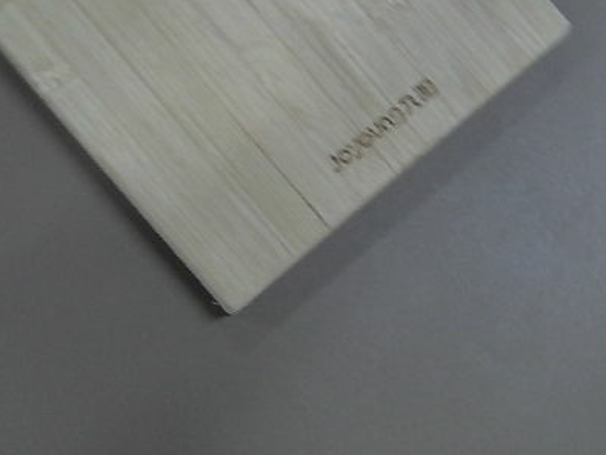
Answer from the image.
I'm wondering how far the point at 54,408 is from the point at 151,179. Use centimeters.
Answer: Straight line: 11.9 centimeters.
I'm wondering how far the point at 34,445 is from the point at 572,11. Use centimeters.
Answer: Straight line: 36.5 centimeters.
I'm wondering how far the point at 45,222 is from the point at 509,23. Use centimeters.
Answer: Straight line: 26.1 centimeters.
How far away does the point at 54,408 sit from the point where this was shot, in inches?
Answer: The depth is 13.3 inches.
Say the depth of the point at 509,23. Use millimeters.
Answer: The depth is 383 millimeters.
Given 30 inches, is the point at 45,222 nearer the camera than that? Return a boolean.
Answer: true
